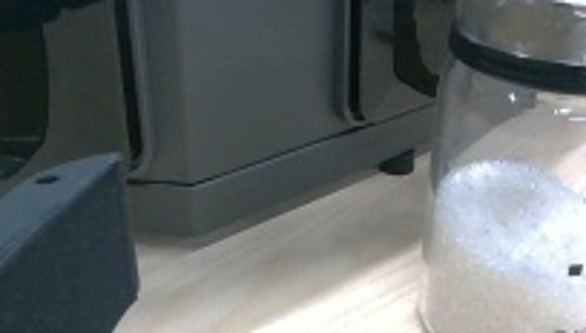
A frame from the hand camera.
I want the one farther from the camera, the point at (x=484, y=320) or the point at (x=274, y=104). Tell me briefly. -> Probably the point at (x=274, y=104).
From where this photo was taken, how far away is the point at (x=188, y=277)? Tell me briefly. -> Looks like 8.1 inches.
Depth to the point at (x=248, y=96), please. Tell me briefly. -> Roughly 7.9 inches from the viewpoint.
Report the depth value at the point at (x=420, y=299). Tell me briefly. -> Maybe 7.2 inches.
